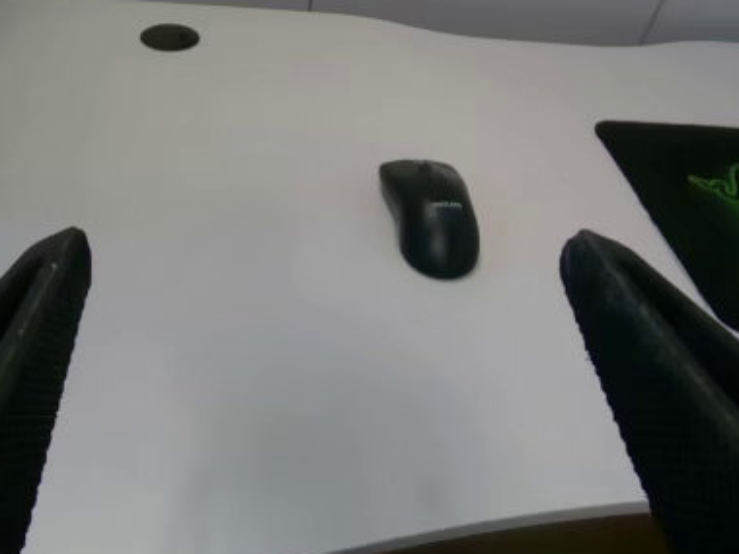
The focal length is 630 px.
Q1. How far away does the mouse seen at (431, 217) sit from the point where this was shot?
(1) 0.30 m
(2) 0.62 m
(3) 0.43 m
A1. (3) 0.43 m

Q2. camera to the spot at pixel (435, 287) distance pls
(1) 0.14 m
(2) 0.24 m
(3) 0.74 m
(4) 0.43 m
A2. (4) 0.43 m

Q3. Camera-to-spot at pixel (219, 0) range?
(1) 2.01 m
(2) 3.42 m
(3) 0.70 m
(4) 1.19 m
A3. (3) 0.70 m

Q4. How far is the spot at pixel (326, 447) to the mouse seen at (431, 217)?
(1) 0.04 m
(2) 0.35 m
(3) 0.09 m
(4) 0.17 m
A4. (4) 0.17 m

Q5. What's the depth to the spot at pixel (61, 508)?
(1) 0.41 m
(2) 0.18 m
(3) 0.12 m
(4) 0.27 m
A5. (4) 0.27 m

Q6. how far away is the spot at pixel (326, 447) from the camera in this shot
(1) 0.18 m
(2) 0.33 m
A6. (2) 0.33 m

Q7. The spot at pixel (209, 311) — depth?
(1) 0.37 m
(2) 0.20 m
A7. (1) 0.37 m

